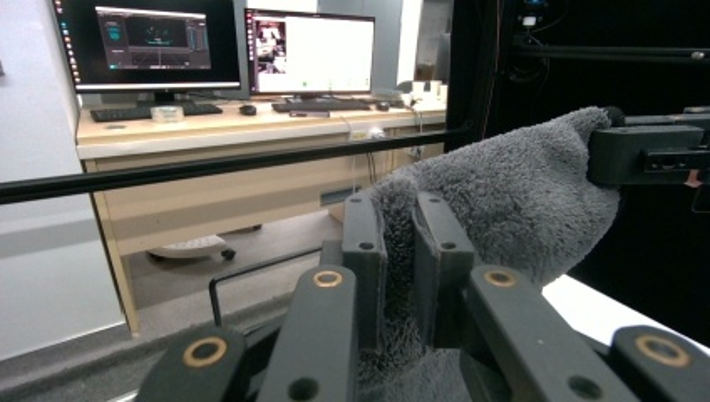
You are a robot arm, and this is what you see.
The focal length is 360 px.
In this image, the depth of the wooden desk @ (250, 126) is roughly 1.32 meters.
Relative to the camera, the point at (267, 230) sits at a depth of 2.11 meters.
Weighing the point at (32, 210) against the towel @ (501, 193) for camera distance, the nearer is the towel @ (501, 193).
Judging by eye, the point at (668, 44) is 1.05 meters from the camera.
The range from the camera to the point at (457, 87) is 1.43 meters.
The point at (200, 36) is at a depth of 1.47 meters.
Along the camera's viewing axis, the point at (208, 148) is 1.23 meters out.
